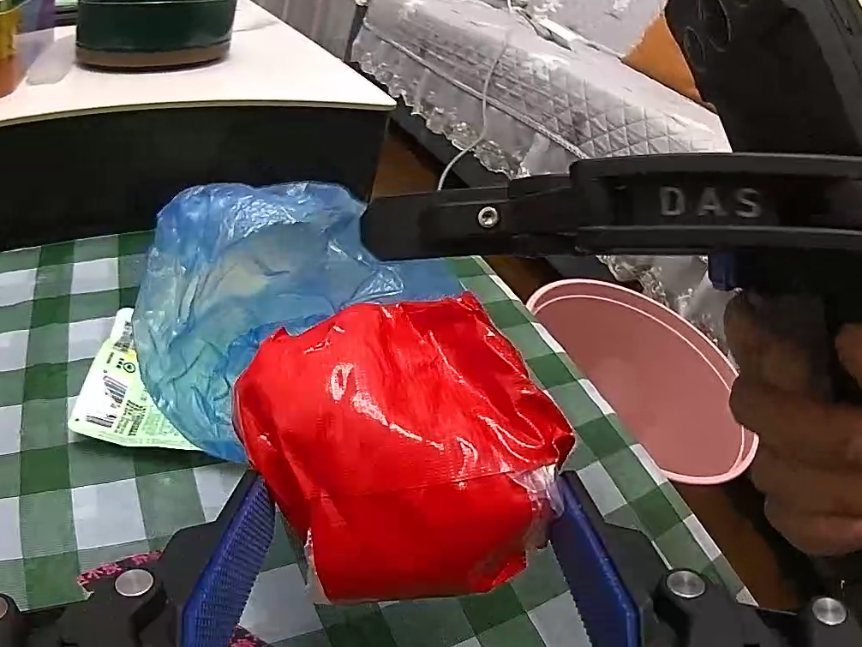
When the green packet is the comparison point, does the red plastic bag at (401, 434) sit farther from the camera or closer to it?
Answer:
Closer
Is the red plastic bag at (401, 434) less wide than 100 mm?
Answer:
Yes
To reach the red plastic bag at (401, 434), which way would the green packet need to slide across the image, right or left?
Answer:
Right
